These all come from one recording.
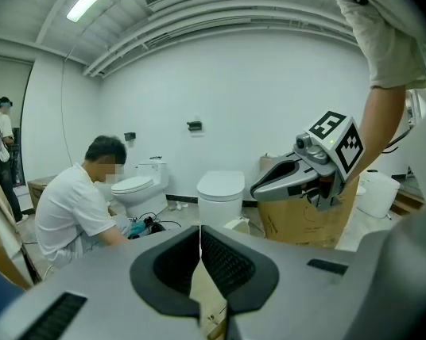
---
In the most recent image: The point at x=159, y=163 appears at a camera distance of 142 centimetres.
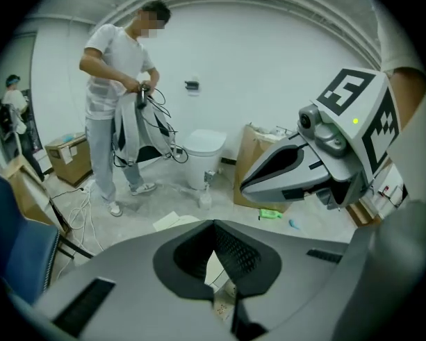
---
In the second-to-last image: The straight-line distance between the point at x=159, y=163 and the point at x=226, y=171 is 88 centimetres.
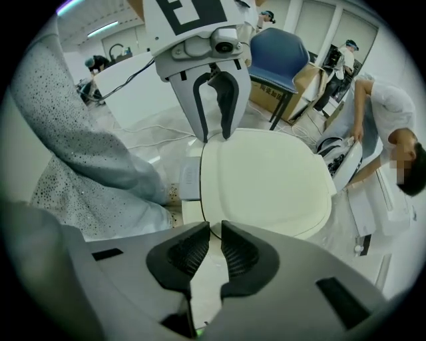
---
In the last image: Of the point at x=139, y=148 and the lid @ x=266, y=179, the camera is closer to the lid @ x=266, y=179.
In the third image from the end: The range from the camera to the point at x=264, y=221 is 113 centimetres.
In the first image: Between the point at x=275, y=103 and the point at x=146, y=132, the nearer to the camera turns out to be the point at x=275, y=103.
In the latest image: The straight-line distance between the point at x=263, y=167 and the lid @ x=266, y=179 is 2 centimetres.
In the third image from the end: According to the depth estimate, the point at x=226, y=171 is 162 centimetres from the camera.
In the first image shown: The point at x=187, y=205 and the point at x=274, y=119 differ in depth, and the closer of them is the point at x=274, y=119.
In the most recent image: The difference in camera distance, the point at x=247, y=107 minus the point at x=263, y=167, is 88 centimetres.
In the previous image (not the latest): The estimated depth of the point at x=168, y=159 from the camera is 162 centimetres.
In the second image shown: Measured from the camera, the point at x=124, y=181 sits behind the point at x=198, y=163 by 16 centimetres.
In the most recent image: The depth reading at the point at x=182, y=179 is 13 centimetres.
